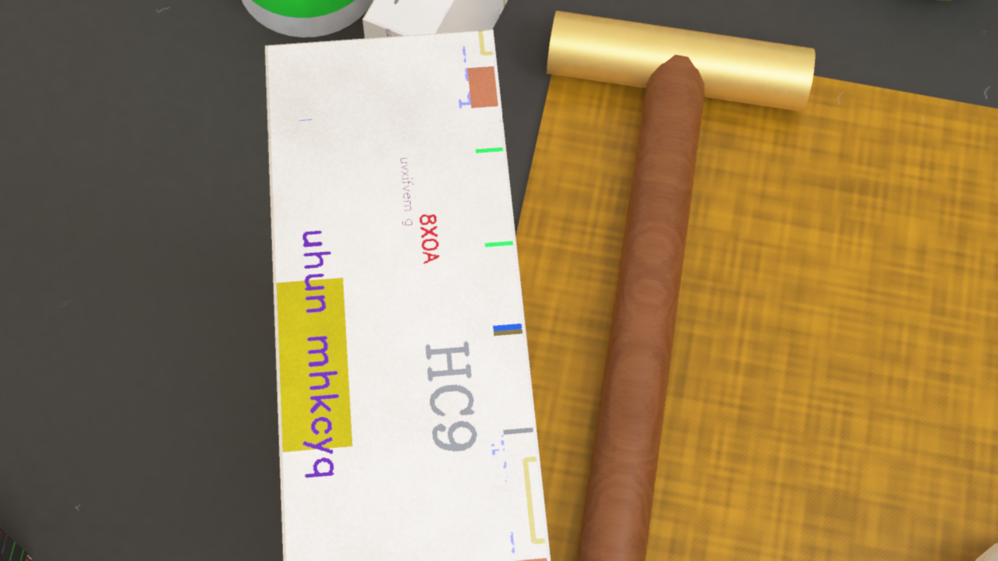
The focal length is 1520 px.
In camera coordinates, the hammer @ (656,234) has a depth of 60 cm.
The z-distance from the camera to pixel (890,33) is 67 cm.
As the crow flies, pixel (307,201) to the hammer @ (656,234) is 24 cm.
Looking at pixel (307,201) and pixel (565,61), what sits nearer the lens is pixel (307,201).
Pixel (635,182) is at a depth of 62 cm.
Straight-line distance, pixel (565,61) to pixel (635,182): 6 cm.
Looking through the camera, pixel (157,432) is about 59 cm away.
